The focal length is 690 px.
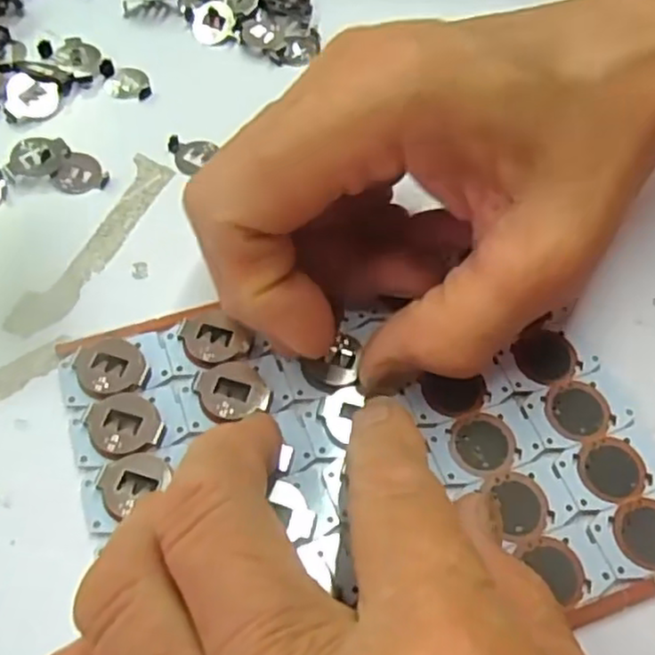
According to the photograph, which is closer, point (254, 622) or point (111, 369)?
point (254, 622)

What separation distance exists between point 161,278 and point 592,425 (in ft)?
0.443

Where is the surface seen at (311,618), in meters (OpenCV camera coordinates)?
(-0.003, 0.047, 0.110)

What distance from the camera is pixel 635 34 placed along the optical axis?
16.0 cm

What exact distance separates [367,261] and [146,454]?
8.0 centimetres

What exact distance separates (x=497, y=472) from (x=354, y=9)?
20.4 cm

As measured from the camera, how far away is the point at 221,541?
0.118m

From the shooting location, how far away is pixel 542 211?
0.158m

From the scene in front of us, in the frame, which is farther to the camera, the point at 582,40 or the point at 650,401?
the point at 650,401

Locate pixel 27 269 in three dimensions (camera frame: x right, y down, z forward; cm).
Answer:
(-9.4, -1.8, 21.4)

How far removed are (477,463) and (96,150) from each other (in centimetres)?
16.5

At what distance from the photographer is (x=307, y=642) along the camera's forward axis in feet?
0.346

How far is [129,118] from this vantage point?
249 millimetres

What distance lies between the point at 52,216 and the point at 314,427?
4.48 inches

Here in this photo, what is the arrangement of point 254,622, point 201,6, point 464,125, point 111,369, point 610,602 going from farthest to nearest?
1. point 201,6
2. point 111,369
3. point 610,602
4. point 464,125
5. point 254,622

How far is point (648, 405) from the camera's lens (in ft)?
0.649

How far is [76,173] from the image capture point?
9.17 inches

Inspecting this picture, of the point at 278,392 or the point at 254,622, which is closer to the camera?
the point at 254,622

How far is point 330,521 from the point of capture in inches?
6.96

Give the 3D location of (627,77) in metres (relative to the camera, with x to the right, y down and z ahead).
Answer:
(0.069, -0.057, 0.157)

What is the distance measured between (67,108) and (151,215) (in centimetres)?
5.9

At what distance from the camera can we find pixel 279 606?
4.35 inches

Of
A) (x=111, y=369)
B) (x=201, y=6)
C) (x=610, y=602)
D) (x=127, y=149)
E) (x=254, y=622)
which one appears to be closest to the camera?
(x=254, y=622)
